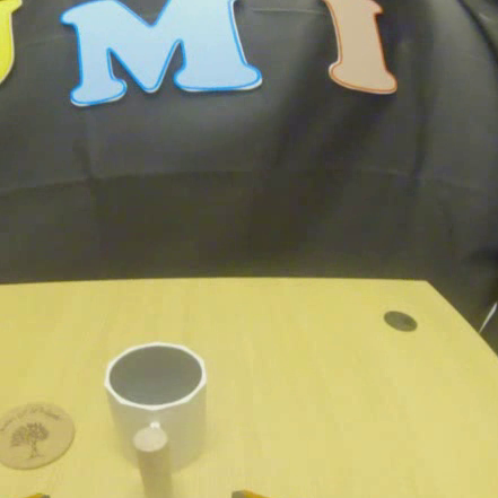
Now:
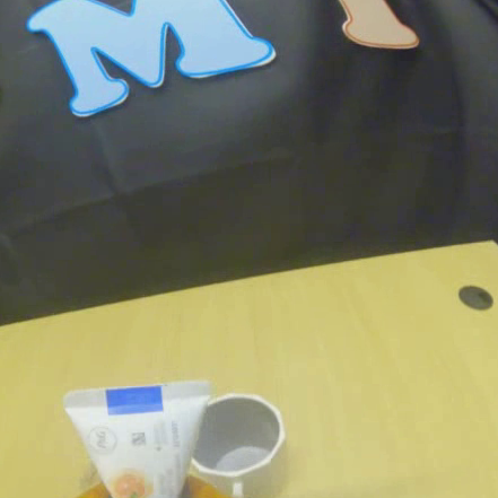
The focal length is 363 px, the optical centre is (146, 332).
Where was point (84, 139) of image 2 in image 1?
[73, 125]
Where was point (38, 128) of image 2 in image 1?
[36, 108]
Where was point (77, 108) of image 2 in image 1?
[76, 98]
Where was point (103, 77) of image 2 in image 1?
[108, 75]
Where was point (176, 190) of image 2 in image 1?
[140, 188]
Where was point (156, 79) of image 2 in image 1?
[152, 86]
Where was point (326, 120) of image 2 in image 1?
[294, 148]
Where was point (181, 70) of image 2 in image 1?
[176, 82]
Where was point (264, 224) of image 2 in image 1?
[213, 232]
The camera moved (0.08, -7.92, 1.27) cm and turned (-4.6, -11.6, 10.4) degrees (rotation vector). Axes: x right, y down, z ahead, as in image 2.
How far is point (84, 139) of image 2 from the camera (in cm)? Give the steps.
Same point in image 1: (73, 125)
Lens distortion: too large to triangulate
Estimated depth ~ 56.2 cm
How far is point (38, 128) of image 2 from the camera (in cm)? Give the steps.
Same point in image 1: (36, 108)
Lens distortion: too large to triangulate
Estimated depth ~ 56.0 cm
